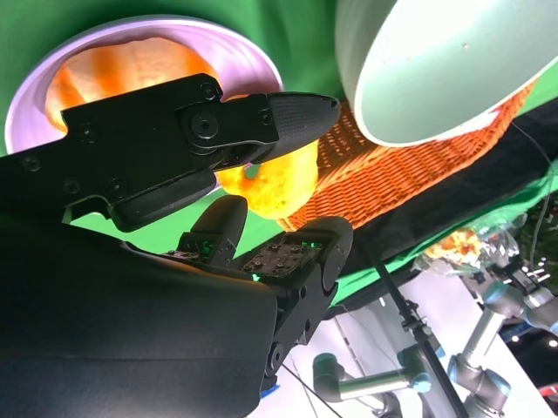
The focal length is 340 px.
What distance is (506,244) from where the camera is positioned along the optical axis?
0.922m

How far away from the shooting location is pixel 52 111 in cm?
20.9

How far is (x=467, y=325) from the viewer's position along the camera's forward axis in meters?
1.745

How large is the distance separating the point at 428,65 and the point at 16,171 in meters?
0.329

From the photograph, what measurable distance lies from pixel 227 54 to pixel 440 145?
0.352m

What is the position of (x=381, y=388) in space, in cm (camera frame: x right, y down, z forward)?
(37.3, 69.5, 128.8)

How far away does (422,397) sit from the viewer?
143.1cm

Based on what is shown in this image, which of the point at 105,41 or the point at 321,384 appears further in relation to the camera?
the point at 321,384

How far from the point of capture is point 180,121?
0.081 metres

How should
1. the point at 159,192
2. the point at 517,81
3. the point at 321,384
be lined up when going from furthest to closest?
the point at 321,384 > the point at 517,81 > the point at 159,192

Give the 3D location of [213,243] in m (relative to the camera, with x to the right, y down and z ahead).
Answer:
(-0.028, 0.014, 0.133)

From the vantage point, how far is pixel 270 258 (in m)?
0.119

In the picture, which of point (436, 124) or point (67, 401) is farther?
point (436, 124)

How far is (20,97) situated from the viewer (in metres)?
0.185

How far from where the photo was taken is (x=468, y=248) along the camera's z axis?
0.909 meters

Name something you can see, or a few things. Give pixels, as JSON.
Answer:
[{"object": "ring-shaped bread", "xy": [271, 186]}]

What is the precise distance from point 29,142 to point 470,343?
1654 mm

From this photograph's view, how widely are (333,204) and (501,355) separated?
167.5cm
